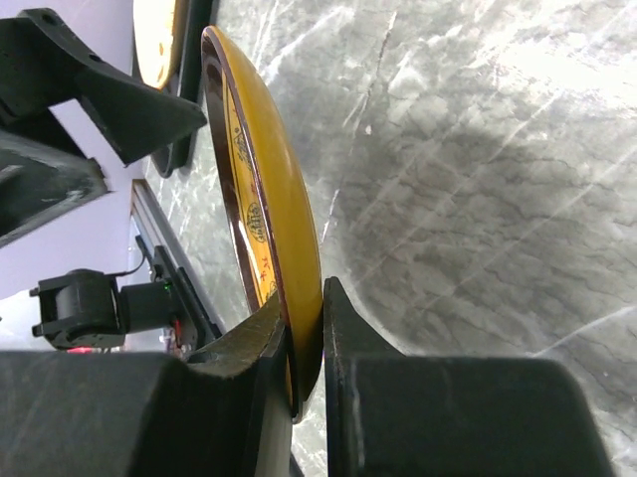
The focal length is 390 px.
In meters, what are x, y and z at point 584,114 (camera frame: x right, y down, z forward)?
(0.090, -0.042, 0.134)

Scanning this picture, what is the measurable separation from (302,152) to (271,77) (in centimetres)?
7.5

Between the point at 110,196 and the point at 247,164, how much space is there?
624mm

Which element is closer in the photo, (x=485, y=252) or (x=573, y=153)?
(x=573, y=153)

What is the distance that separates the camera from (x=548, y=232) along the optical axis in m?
0.146

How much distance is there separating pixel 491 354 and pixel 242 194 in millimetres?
148

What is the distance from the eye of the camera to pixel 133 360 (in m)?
0.034

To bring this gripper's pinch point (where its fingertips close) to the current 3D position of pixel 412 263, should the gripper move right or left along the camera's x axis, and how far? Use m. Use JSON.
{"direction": "right", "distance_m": 0.050}

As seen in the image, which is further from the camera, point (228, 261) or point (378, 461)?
point (228, 261)

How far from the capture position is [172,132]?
0.789ft

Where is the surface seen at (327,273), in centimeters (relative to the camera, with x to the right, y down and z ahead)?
(0.1, 2.5, 25.8)

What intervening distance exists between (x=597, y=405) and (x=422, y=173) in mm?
117

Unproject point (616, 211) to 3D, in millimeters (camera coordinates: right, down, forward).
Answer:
(97, -8, 129)

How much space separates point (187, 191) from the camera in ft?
1.580

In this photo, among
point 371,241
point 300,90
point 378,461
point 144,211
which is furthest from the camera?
point 144,211

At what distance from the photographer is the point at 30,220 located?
17.2 cm

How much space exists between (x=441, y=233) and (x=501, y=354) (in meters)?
0.059

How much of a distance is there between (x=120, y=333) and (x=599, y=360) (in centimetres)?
47.6

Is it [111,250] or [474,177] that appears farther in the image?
[111,250]

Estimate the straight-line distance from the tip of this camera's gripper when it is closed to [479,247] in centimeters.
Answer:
7.6

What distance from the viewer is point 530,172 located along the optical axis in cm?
15.0

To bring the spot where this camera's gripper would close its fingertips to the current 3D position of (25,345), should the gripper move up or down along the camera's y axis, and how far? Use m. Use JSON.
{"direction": "down", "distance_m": 0.096}

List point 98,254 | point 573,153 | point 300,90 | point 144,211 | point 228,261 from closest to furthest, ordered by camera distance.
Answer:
point 573,153, point 300,90, point 228,261, point 144,211, point 98,254

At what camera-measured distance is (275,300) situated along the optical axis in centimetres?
11.3

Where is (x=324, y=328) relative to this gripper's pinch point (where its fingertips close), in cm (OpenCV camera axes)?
(0.5, 0.3, -5.7)

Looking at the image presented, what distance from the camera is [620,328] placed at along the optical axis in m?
0.130

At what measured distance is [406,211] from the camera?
0.661 ft
